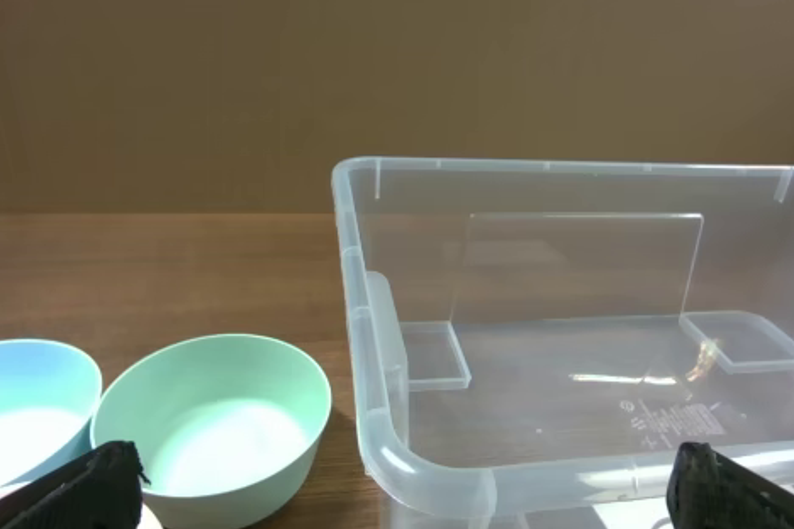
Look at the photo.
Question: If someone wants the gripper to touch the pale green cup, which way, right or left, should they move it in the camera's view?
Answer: Left

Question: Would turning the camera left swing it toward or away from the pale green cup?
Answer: Toward

